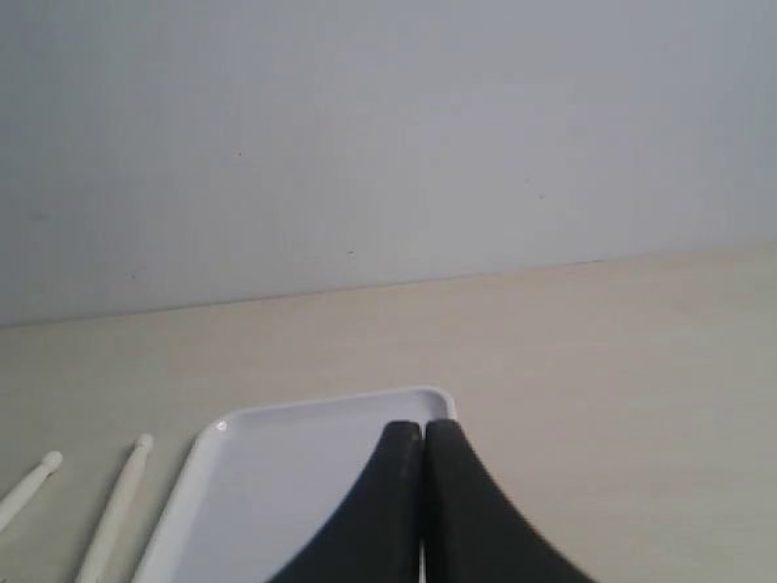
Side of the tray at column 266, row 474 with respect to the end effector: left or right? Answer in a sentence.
Aligning the TCP with the tray at column 266, row 474 requires a shift to the left.
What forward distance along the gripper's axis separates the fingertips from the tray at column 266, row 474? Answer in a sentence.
To be level with the tray at column 266, row 474, the gripper must still advance 272 mm.
